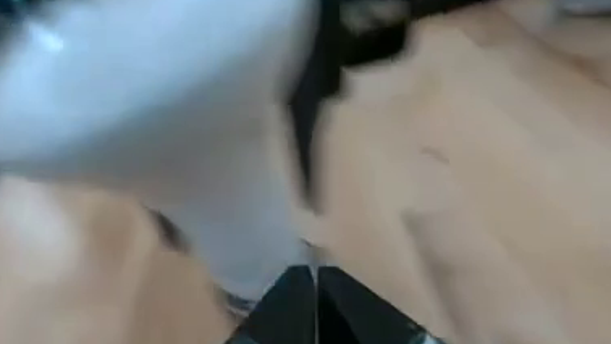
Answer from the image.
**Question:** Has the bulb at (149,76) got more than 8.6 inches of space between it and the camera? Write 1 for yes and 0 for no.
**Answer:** 0

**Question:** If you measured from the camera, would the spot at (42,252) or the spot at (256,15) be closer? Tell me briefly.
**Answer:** Going with the spot at (256,15).

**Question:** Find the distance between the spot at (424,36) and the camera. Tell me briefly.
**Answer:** About 21.6 inches from the camera.

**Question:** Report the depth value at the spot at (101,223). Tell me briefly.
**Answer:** Close to 15.4 inches.

